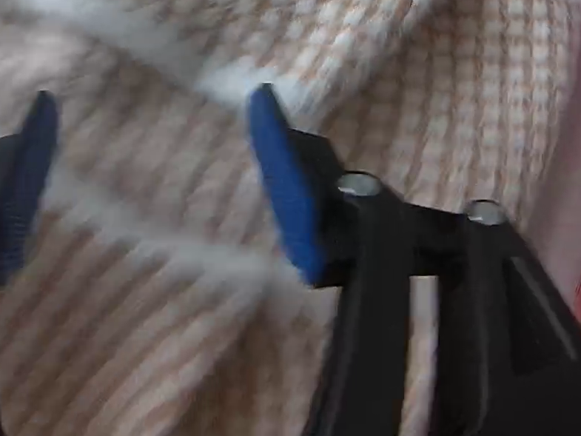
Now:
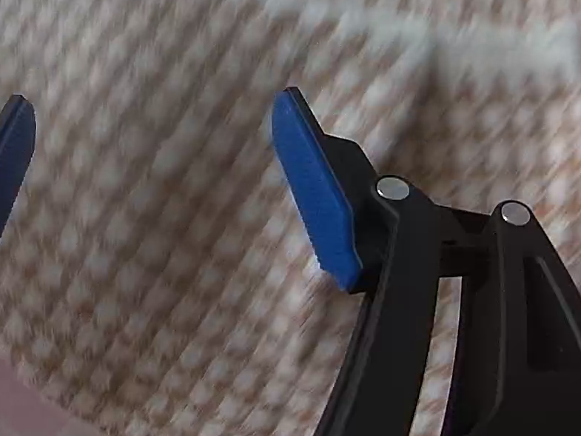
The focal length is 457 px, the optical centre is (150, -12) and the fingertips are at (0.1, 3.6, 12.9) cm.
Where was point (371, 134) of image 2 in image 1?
[184, 367]
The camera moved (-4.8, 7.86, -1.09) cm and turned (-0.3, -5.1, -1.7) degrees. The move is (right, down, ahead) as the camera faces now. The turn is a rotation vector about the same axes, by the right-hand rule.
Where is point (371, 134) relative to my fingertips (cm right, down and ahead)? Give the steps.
In image 1: (184, 367)
Lens distortion: too large to triangulate
Depth by eye ≈ 12.6 cm
Right of the camera ≈ 6.9 cm
Down from the camera ≈ 4.6 cm
From the fingertips = (right, down, depth) - fingertips = (6.9, 4.6, 12.6) - (0.1, 3.6, 12.9) = (6.8, 1.0, -0.3) cm
Would closing now pinch that exact spot? no
